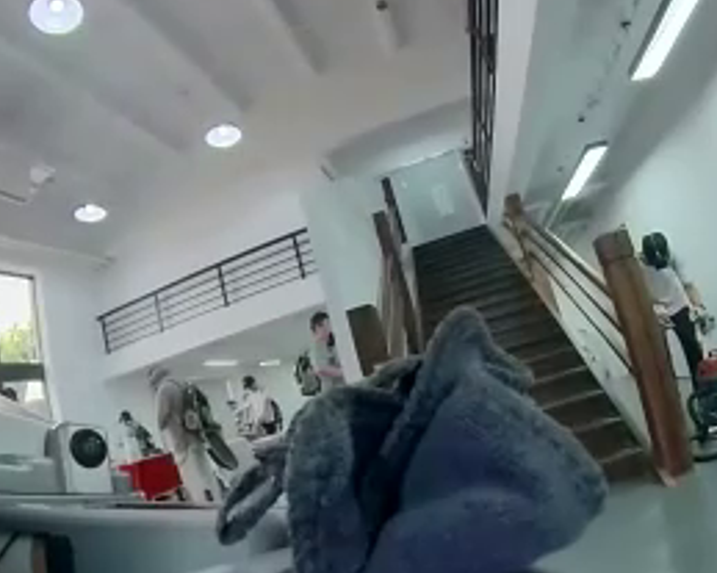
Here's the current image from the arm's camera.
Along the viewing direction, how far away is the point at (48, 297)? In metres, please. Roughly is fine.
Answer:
~6.89 metres
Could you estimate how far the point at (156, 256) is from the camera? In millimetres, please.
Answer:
~7769 millimetres
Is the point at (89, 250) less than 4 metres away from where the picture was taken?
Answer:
no
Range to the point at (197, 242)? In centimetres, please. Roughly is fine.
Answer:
~762 centimetres
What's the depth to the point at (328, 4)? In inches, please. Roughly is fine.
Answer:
~214 inches
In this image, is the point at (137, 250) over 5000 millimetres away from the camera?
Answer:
yes
